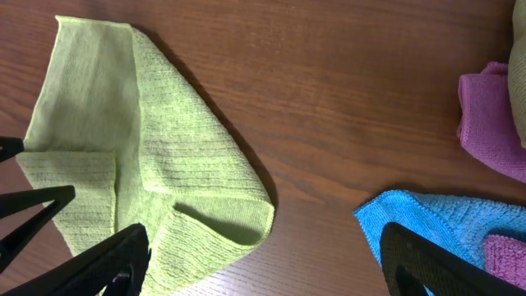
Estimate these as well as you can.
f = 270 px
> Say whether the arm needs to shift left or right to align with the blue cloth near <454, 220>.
For the blue cloth near <454, 220>, it's right.
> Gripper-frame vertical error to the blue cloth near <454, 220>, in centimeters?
In the gripper's own frame, the vertical correction needed to align with the blue cloth near <454, 220> is 6.8 cm down.
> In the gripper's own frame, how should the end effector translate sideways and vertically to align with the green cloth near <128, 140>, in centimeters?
You'd move 14.6 cm to the left and 4.3 cm down.
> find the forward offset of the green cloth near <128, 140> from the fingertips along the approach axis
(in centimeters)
19.6 cm from the fingertips.
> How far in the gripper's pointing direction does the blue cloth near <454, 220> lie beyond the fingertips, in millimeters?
95 mm forward.
